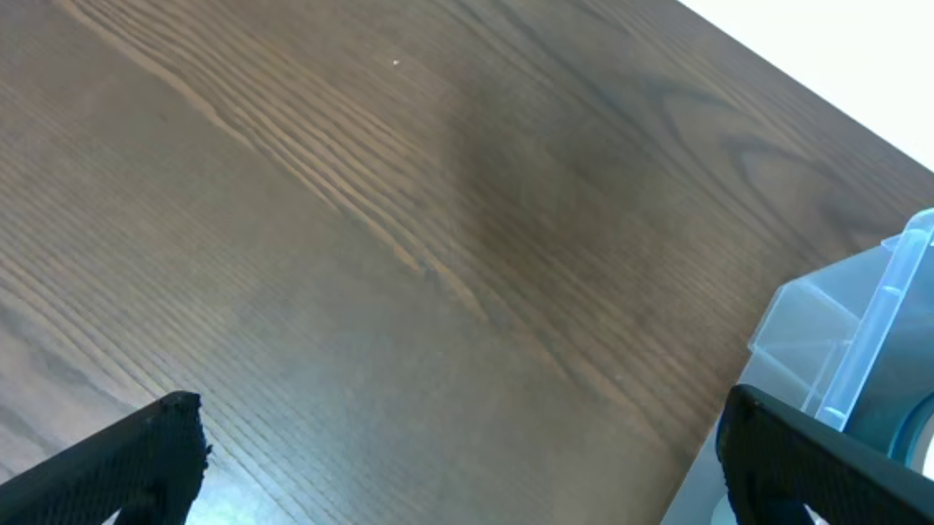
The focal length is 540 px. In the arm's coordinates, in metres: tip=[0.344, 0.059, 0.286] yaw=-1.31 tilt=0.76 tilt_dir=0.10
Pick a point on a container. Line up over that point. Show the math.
Container: at (866, 339)
Spot straight below the gripper: (384, 396)
Gap right in the picture ≈ 0.252 m
Gap up in the picture ≈ 0.030 m
Picture right, in the arm's axes = (cos(yaw), sin(yaw)) = (cos(-1.31), sin(-1.31)) = (0.258, -0.966)
Picture up, in the arm's axes = (-sin(yaw), cos(yaw)) = (0.966, 0.258)
Move = gap right · picture right + gap up · picture up = 0.252 · (0.258, -0.966) + 0.030 · (0.966, 0.258) = (0.094, -0.236) m
Target = tip + move = (0.344, 0.059) + (0.094, -0.236) = (0.438, -0.177) m
Length of the move = √(0.094² + (-0.236)²) = 0.254 m
Already lined up (within 0.02 m)? 0.254 ≥ 0.02, so no
